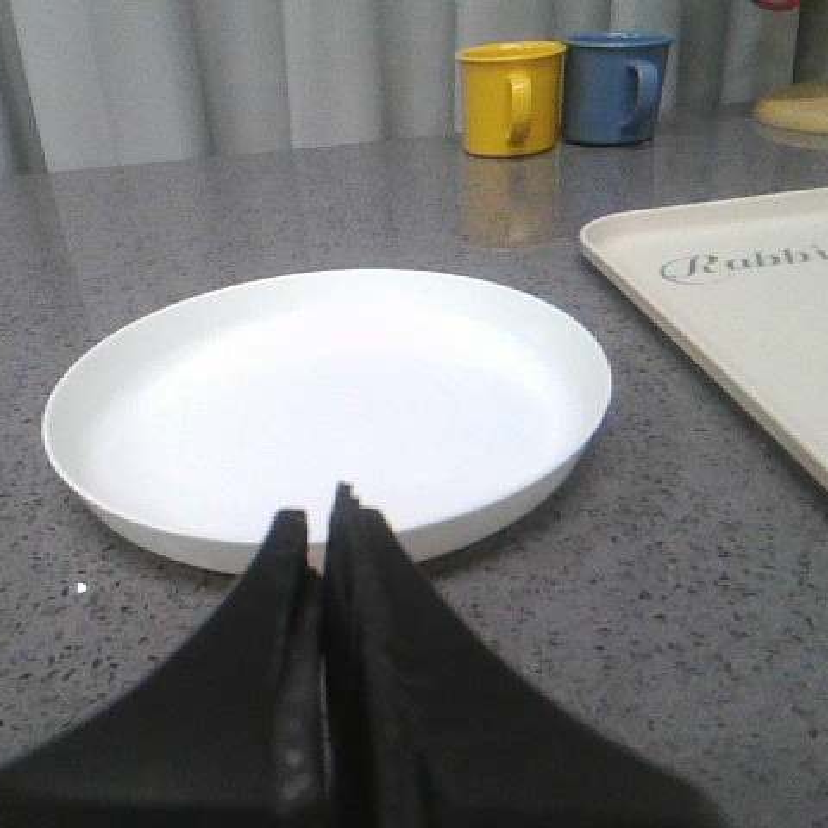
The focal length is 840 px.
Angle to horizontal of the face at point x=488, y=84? 87°
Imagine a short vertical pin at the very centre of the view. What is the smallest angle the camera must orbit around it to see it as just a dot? 60°
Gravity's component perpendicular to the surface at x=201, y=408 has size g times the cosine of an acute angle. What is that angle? 1°
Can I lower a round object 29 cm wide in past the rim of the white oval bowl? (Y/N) N
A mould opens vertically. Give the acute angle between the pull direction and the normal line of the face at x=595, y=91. 87°
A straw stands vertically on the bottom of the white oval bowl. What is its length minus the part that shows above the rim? 2 cm
